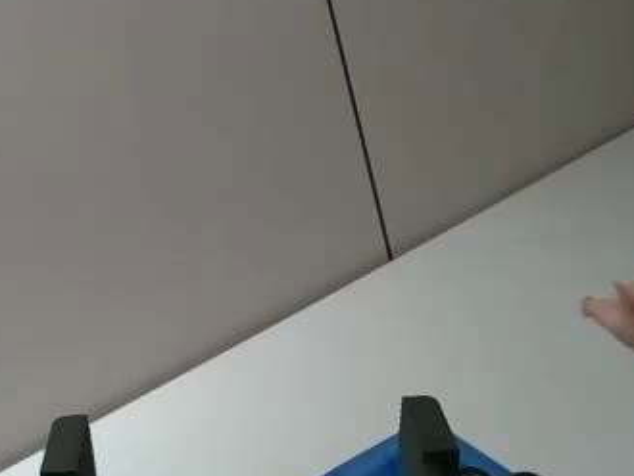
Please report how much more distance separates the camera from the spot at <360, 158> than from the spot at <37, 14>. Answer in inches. 7.1
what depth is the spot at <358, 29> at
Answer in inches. 23.6
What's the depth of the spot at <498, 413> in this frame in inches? 18.6
